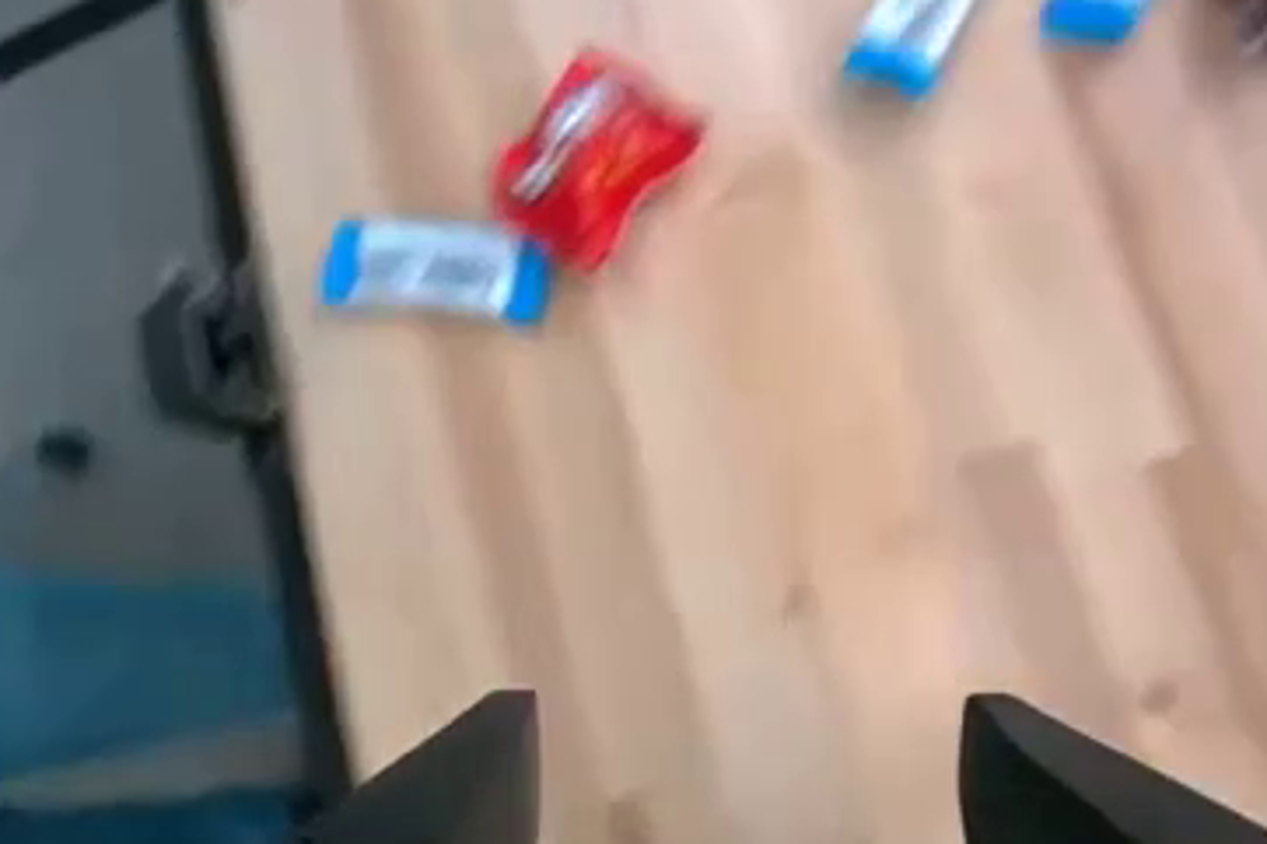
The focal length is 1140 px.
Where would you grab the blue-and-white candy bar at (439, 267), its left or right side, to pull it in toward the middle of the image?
right
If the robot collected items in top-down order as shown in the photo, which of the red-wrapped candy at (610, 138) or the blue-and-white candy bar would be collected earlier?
the red-wrapped candy
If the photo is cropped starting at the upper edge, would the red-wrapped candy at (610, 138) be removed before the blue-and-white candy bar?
yes
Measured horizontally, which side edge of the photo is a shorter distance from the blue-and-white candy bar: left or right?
left
